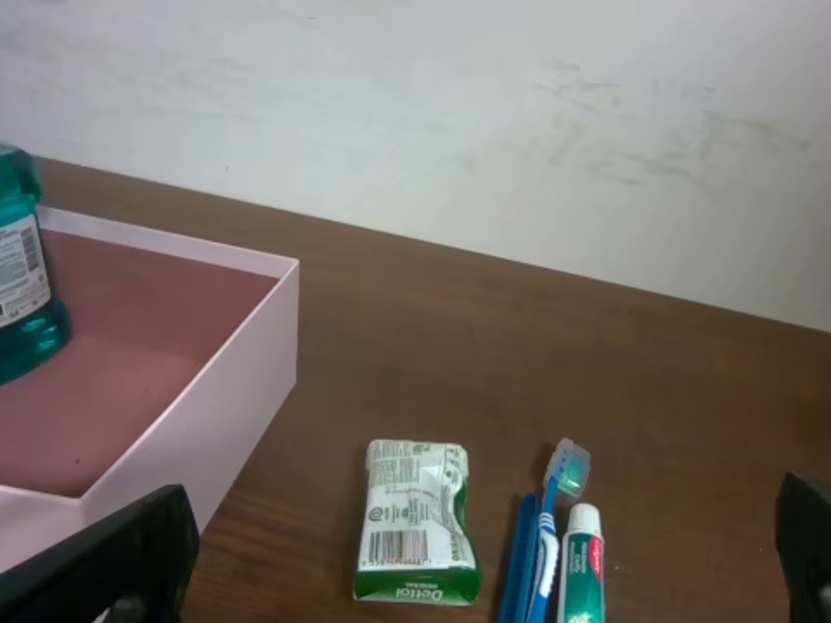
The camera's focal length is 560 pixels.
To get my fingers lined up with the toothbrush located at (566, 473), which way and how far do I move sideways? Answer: My estimate is 2.4 in to the right.
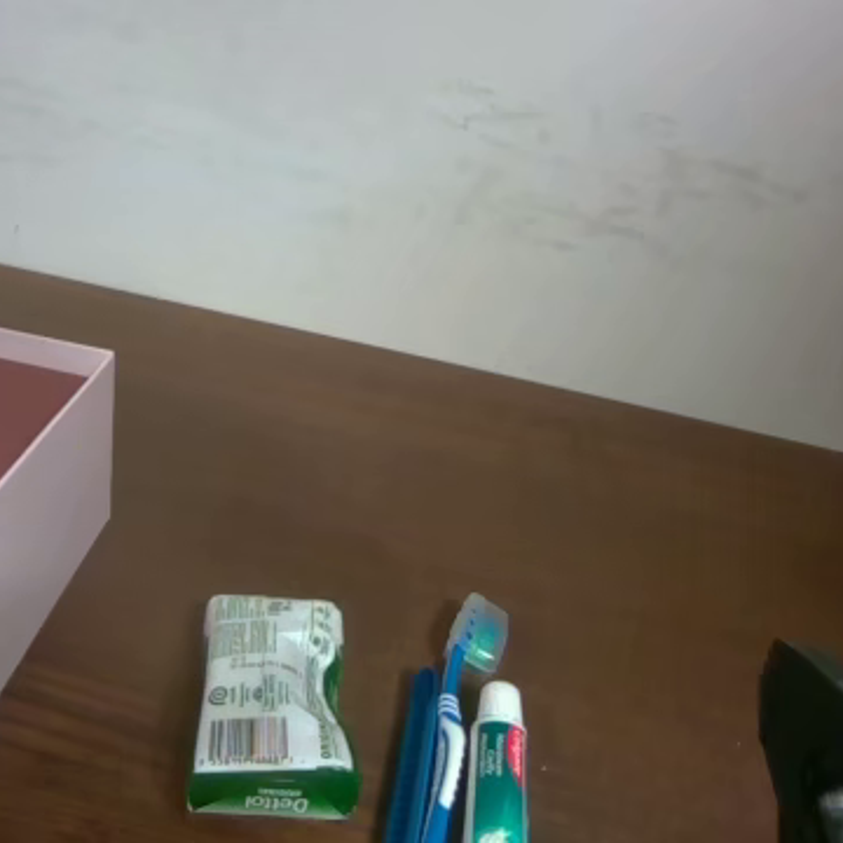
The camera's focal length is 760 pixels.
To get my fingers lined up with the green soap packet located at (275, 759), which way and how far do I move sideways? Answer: My estimate is 0.8 in to the left.
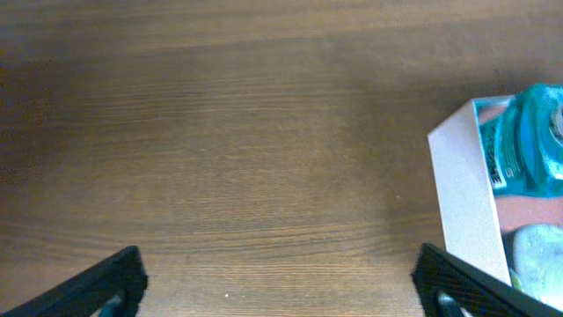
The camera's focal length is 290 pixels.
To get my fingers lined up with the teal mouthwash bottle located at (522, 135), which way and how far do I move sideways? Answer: My estimate is 6.4 in to the right.
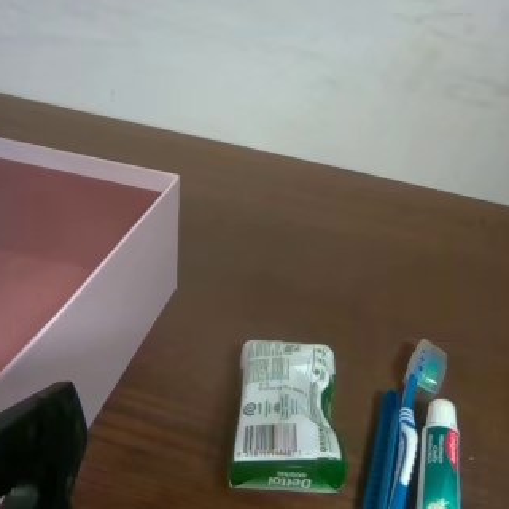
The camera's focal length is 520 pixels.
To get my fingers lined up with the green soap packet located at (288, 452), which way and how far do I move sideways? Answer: My estimate is 0.8 in to the left.
